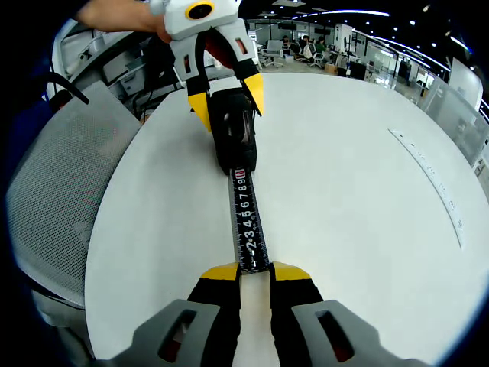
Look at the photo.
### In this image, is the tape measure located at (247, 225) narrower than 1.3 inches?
yes

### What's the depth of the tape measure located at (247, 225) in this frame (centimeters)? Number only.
13.1

